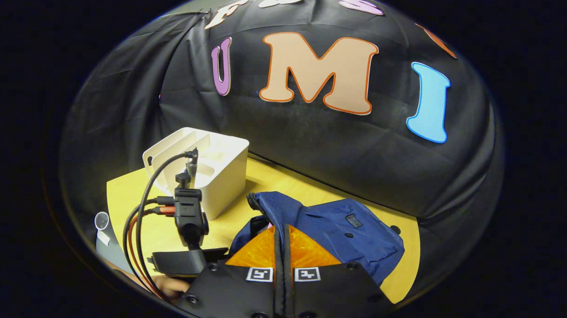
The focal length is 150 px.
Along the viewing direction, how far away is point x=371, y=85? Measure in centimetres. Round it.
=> Close to 31 centimetres.
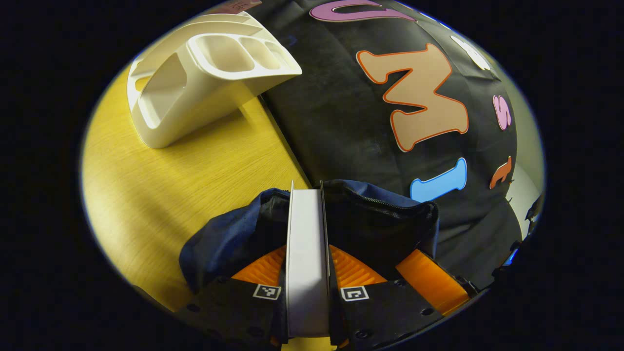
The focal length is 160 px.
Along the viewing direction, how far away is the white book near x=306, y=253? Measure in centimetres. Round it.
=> Close to 11 centimetres.
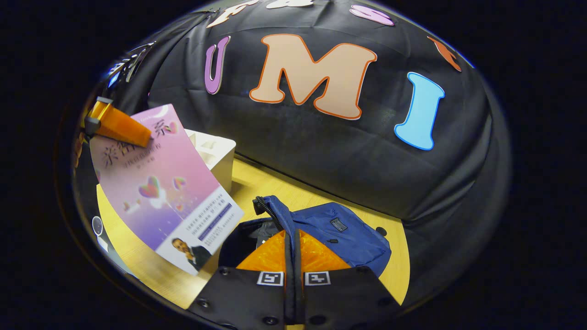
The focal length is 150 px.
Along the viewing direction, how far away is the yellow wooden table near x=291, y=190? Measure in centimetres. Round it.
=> Close to 54 centimetres.
